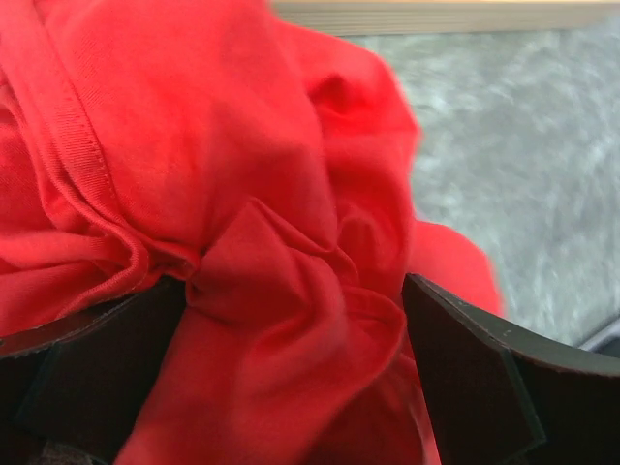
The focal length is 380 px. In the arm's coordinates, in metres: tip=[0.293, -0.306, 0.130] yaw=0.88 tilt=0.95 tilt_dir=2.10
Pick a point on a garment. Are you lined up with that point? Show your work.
Garment: at (216, 145)
Spot straight below the gripper: (293, 279)
Offset right in the image ≈ -0.036 m
Offset up in the image ≈ 0.044 m
Image right, in the arm's axes = (cos(yaw), sin(yaw)) = (cos(0.88), sin(0.88)) = (0.637, 0.771)
Image up, in the arm's axes = (-sin(yaw), cos(yaw)) = (-0.771, 0.637)
Move = offset right · image right + offset up · image up = -0.036 · (0.637, 0.771) + 0.044 · (-0.771, 0.637) = (-0.057, 0.000) m
Goal = tip + move = (0.293, -0.306) + (-0.057, 0.000) = (0.236, -0.306) m
Distance to move = √((-0.057)² + 0.000²) = 0.057 m
Lined up (within 0.02 m)? 0.057 ≥ 0.02, so no
